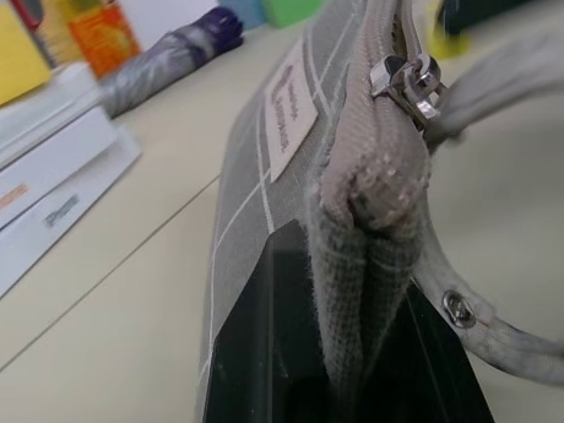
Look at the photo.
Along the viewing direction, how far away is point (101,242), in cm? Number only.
28.9
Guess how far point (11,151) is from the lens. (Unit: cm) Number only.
28.8
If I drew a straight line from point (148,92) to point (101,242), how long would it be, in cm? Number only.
26.5
